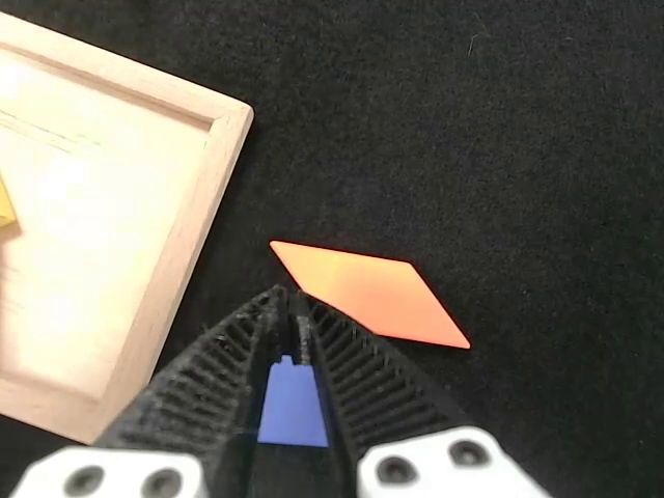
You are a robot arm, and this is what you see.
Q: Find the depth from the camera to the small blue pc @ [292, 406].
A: Around 6.1 inches.
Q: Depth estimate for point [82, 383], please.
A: That's 6.1 inches.
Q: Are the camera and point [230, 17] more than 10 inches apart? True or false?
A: false
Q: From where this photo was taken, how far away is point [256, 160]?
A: I'd say 6.6 inches.
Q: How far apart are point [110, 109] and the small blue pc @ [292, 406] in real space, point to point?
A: About 4.7 inches apart.
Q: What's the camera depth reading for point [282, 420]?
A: It's 6.1 inches away.
